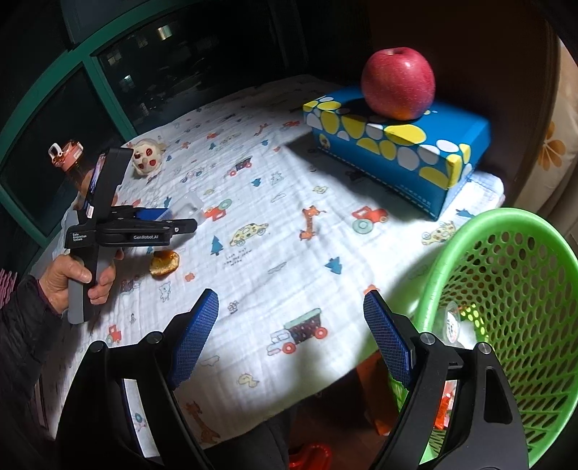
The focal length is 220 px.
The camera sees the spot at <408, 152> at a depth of 18.1 centimetres.
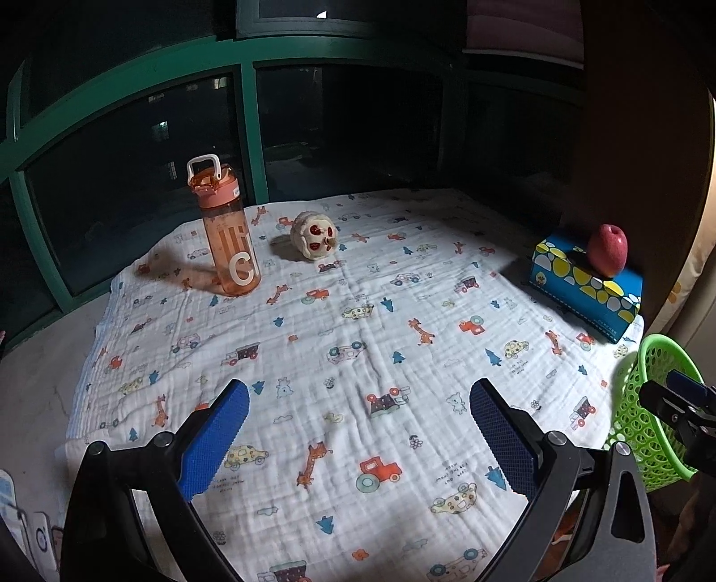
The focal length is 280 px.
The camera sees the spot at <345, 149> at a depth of 63.8 centimetres.
